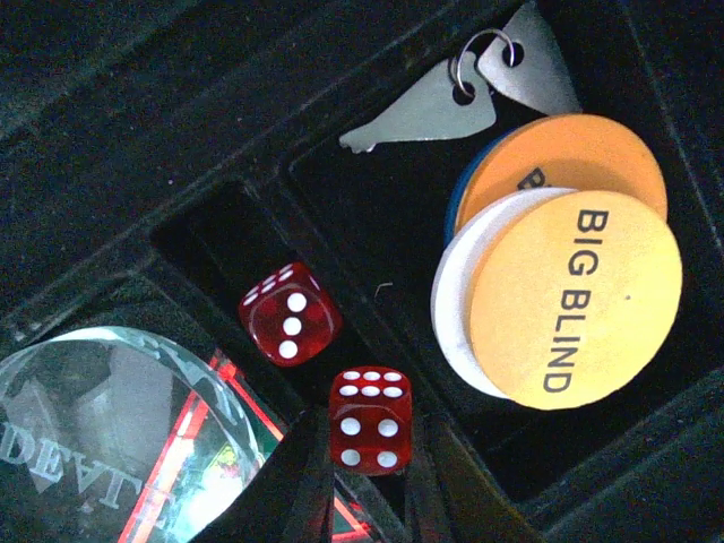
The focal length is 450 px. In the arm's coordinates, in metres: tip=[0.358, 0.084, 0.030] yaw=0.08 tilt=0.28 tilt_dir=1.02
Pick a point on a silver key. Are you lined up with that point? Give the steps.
Silver key: at (425, 113)
Spot straight below the gripper: (367, 427)
Offset right in the image: about 0.015 m
Offset up in the image: about 0.066 m
Image right, in the arm's axes = (cos(yaw), sin(yaw)) = (cos(0.08), sin(0.08)) = (0.997, 0.080)
Image up, in the arm's axes = (-sin(yaw), cos(yaw)) = (-0.080, 0.997)
Move = offset right * image right + offset up * image up = 0.015 * (0.997, 0.080) + 0.066 * (-0.080, 0.997) = (0.010, 0.067) m
Goal = tip + move = (0.358, 0.084) + (0.010, 0.067) = (0.368, 0.151) m
Length of the move = sqrt(0.010^2 + 0.067^2) = 0.068 m
Lined up (within 0.02 m)? 0.068 >= 0.02, so no
